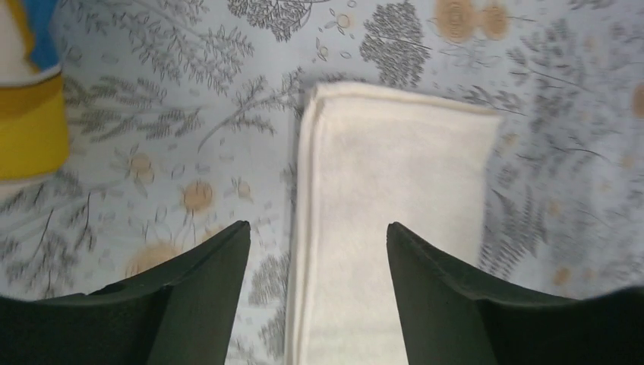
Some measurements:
How far off is the towel near (x=396, y=144) from whoever took this picture? 0.254 m
Which way should I jog the tool to line it up with the towel near (x=396, y=144), left or right? right
